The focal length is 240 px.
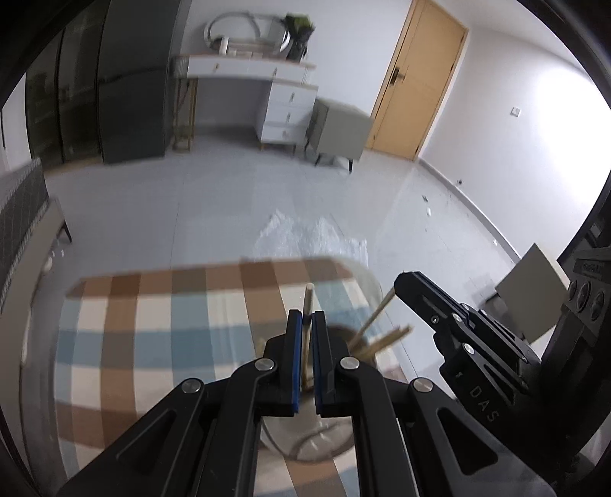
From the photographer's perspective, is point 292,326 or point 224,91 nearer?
point 292,326

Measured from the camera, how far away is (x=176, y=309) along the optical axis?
13.04 inches

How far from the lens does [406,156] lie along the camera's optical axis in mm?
2537

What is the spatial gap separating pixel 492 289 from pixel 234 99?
7.957 ft

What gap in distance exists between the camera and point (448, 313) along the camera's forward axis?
12.0cm

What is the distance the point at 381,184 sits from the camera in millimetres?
1712

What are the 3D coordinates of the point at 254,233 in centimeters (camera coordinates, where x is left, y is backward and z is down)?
(21.7, -100.4, -12.2)

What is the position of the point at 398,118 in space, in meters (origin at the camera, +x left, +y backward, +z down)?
(-1.031, -2.086, -1.564)

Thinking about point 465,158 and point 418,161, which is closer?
point 465,158

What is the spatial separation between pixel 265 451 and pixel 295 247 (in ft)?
2.633

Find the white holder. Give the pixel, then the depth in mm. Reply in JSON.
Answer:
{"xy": [306, 440], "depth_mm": 169}

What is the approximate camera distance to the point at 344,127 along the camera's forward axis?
139.9 centimetres

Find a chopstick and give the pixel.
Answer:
[307,302]

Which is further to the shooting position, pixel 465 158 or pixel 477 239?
pixel 465 158

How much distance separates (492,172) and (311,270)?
2.477 meters

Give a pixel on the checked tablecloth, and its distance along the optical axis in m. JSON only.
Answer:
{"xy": [153, 344], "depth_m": 0.281}

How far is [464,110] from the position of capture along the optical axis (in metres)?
1.785

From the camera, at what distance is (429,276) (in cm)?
109.4

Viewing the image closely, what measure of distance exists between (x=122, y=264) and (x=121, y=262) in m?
0.011

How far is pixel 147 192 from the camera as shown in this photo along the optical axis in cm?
101.9
